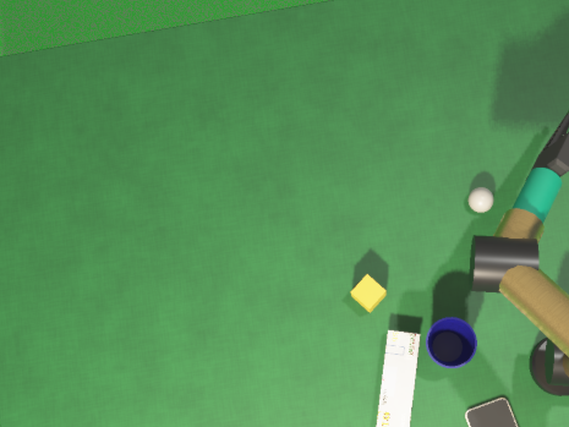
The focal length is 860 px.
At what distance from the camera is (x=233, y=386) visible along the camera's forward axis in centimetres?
133.7

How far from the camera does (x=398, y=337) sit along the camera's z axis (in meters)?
1.291

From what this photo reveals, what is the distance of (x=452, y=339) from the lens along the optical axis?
4.296 ft

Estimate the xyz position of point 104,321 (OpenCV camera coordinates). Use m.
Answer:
(-0.283, 0.171, 1.384)

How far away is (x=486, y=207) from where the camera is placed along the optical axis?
1.322 m

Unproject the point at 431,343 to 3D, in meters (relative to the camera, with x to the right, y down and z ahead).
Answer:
(0.222, 0.196, 1.287)

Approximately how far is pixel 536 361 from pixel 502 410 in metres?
0.091

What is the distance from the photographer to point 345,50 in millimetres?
1440

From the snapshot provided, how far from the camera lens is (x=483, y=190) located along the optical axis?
1324 mm

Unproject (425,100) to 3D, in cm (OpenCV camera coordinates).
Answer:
(23.1, -18.4, 140.5)

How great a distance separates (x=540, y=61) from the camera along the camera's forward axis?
1.397 meters

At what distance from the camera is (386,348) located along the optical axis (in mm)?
1290

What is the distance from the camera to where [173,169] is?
1.428m
